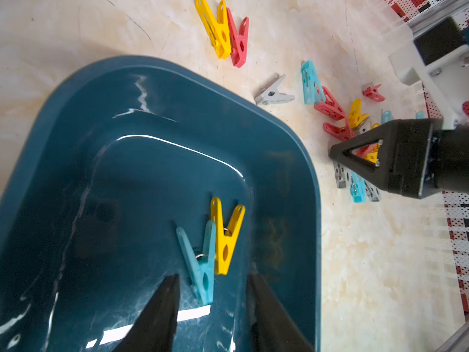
Estimate the distance from the camera to the yellow clothespin @ (227, 237). (Unit: centimetres)
Answer:
approximately 15.9 cm
Estimate the distance from the camera to the dark teal storage box @ (110, 91). (Unit: centimetres)
Answer:
approximately 9.6 cm
Estimate the distance from the camera to the light blue clothespin @ (199, 265). (Unit: centimetres)
Answer:
approximately 14.4 cm
L/R offset to the dark teal storage box @ (110, 91) from the tips (centimetres)?
Answer:
left: 5.0 cm
Is the yellow clothespin @ (227, 237) to your left, gripper-wise? (Y/N)
Answer:
N
Side offset from my fingertips to the light blue clothespin @ (199, 265) (centimetres)?
Answer:
left: 0.9 cm
